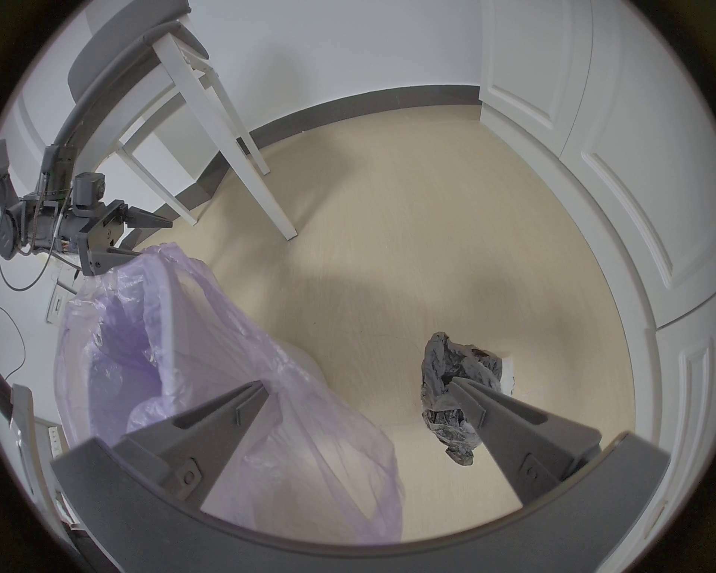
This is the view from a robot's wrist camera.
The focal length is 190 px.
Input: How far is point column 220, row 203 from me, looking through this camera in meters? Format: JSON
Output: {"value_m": 0.567}
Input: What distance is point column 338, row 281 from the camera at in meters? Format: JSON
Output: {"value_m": 0.333}
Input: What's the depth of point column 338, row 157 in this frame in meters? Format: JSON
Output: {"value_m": 0.512}
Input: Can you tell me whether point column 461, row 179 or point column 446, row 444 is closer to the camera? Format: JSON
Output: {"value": "point column 446, row 444"}
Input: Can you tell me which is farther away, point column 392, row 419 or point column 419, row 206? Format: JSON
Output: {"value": "point column 419, row 206"}
